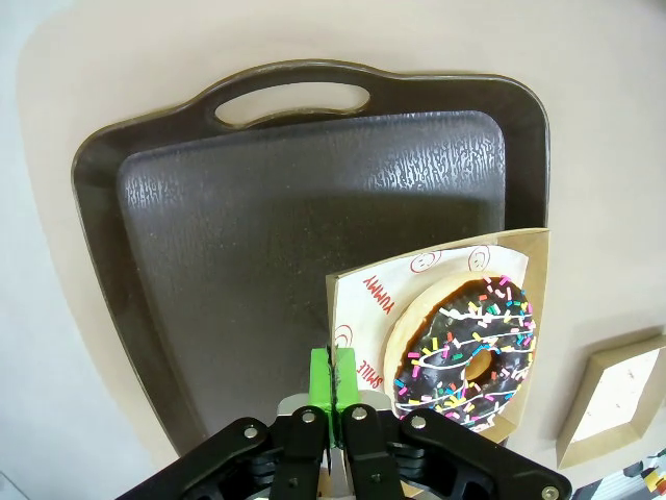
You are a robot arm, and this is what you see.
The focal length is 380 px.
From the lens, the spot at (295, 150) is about 214 mm away.
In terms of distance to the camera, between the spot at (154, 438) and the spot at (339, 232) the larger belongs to the spot at (154, 438).
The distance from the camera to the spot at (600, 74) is 190 mm.
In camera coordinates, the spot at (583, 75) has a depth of 192 mm.
